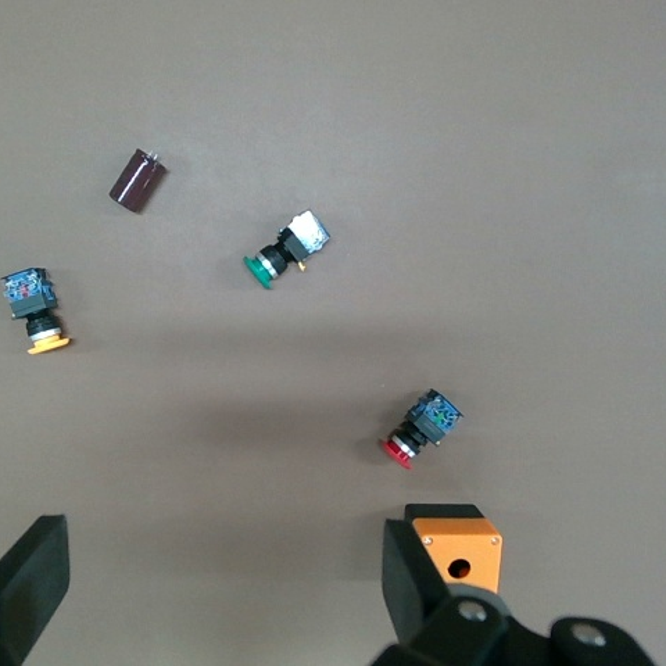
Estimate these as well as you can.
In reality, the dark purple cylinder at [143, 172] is 3 centimetres wide.
